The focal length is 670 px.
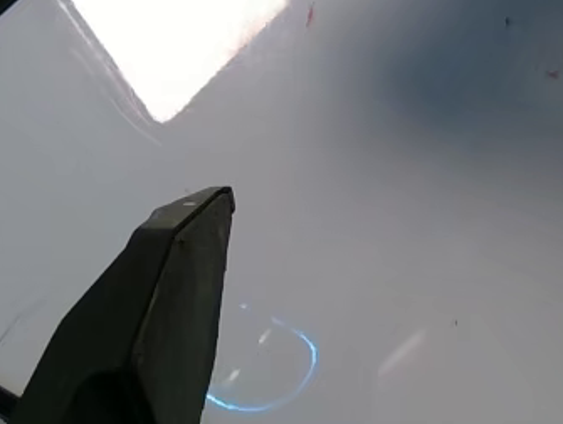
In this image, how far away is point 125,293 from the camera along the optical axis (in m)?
0.094

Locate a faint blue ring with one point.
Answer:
(264, 364)

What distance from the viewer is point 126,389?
0.284 feet

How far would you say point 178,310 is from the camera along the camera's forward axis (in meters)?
0.102

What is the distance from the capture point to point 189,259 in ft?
0.351

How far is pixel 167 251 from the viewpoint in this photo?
0.326 ft
